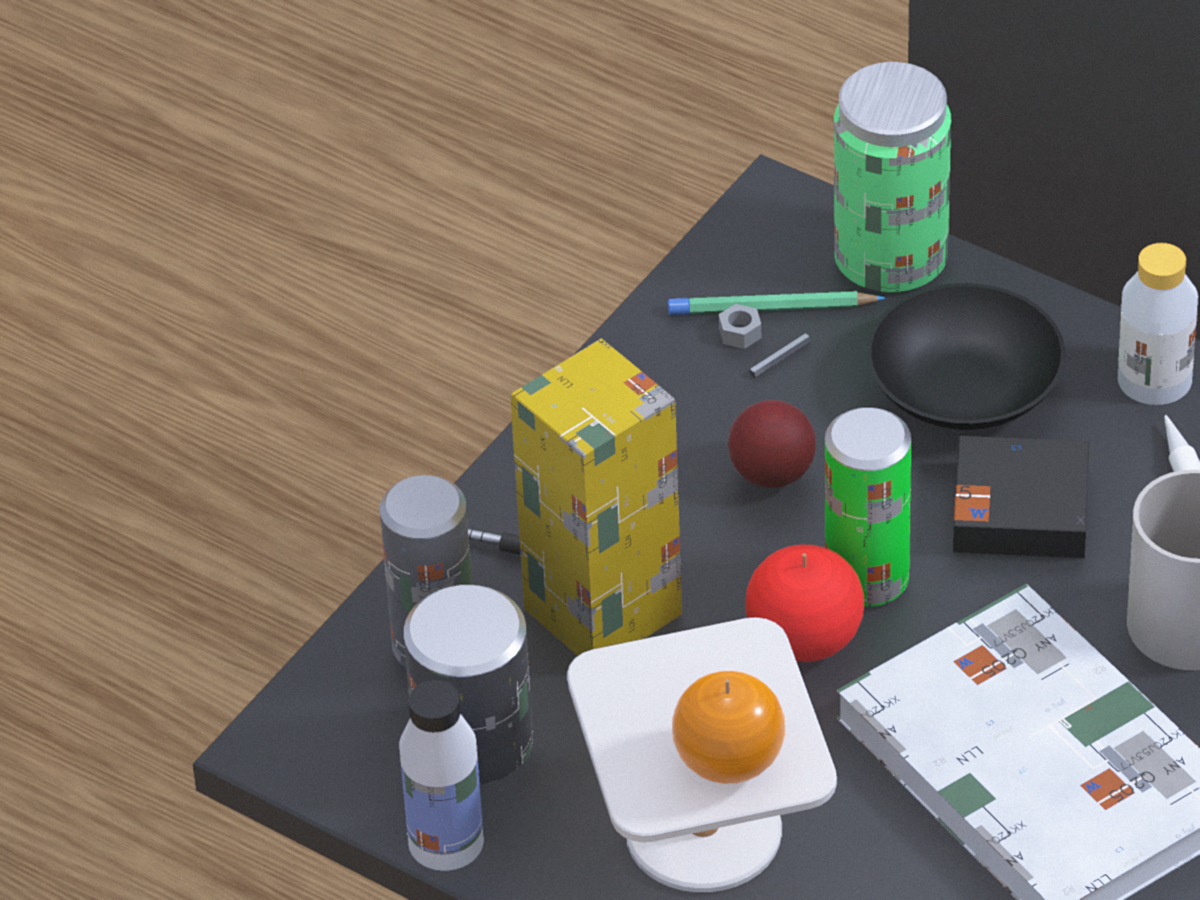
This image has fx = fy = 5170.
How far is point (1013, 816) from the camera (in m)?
3.111
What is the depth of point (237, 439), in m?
4.521
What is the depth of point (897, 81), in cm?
339.0
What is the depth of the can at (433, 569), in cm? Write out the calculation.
True span: about 5.2 cm
Edges: (386, 574), (470, 566)
Apparent span = sqrt((470 - 386)^2 + (574 - 566)^2) = 84 px
Depth = focal length * true span / apparent span = 5170 * 5.2 / 84 = 320.0 cm
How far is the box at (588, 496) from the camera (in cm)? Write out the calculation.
True span: about 10.0 cm
Edges: (517, 501), (677, 491)
Apparent span = sqrt((677 - 517)^2 + (501 - 491)^2) = 160 px
Depth = focal length * true span / apparent span = 5170 * 10.0 / 160 = 323.1 cm
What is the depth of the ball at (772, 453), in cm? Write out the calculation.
True span: about 5.6 cm
Edges: (772, 400), (772, 487)
Apparent span = 487 - 400 = 87 px
Depth = focal length * true span / apparent span = 5170 * 5.6 / 87 = 332.8 cm
